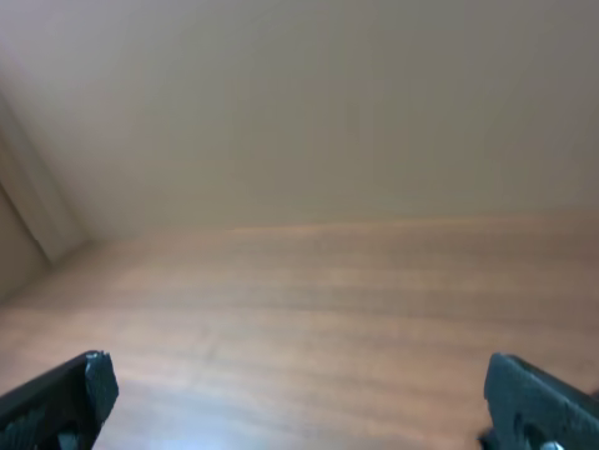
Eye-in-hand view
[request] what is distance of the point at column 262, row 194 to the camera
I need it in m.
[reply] The point at column 262, row 194 sits about 0.76 m away.
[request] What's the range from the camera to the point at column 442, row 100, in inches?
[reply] Somewhere near 22 in.
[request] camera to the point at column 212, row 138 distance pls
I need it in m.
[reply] Maybe 0.73 m.
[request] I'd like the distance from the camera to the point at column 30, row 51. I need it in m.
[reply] Looks like 0.79 m.
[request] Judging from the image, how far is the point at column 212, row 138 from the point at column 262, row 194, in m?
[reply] Estimated: 0.14 m.
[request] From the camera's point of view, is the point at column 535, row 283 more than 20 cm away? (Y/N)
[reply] Y
